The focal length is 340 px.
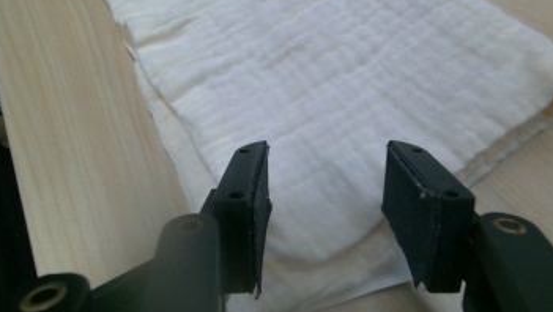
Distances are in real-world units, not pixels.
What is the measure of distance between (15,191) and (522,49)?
29.7 centimetres

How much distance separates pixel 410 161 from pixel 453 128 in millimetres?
56

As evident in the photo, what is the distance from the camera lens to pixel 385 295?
0.357ft

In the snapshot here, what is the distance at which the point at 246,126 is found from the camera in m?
0.15

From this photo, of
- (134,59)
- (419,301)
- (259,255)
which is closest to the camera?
(259,255)

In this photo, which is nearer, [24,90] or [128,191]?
[128,191]

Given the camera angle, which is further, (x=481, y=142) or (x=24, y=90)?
(x=24, y=90)

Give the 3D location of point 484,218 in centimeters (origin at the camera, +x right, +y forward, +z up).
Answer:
(4.2, 6.7, -1.3)

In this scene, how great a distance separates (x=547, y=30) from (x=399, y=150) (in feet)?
0.35

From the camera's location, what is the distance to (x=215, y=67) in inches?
6.59

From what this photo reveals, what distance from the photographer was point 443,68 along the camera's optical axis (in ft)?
0.46

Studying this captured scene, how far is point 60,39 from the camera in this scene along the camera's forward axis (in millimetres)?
204

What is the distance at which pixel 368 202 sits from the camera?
4.83 inches

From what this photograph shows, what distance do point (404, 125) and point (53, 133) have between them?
165 millimetres

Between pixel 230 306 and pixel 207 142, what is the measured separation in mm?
67

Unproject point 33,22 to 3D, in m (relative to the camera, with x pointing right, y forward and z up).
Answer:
(-0.150, 0.218, 0.083)

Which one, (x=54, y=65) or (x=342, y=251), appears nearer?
(x=342, y=251)

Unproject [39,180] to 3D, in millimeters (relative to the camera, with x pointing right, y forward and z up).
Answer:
(-108, 162, -11)

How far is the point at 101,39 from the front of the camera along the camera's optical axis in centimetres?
19.6

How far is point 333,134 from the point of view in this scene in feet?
0.45

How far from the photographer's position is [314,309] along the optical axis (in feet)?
0.37

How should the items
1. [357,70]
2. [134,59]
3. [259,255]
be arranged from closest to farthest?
1. [259,255]
2. [357,70]
3. [134,59]

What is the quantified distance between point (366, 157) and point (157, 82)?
109 millimetres
